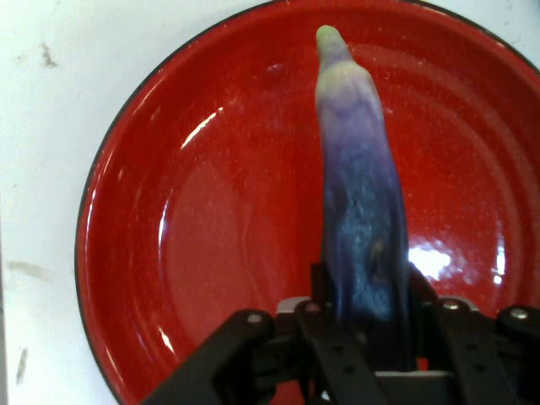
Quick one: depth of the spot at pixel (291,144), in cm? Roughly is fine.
27cm
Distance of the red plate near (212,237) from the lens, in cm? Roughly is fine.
27cm
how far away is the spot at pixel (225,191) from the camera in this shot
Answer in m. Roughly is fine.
0.28m
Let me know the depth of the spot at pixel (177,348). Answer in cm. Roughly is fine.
26cm
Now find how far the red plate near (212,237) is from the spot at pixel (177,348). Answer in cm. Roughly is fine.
6cm
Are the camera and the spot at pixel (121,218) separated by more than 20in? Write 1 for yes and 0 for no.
0
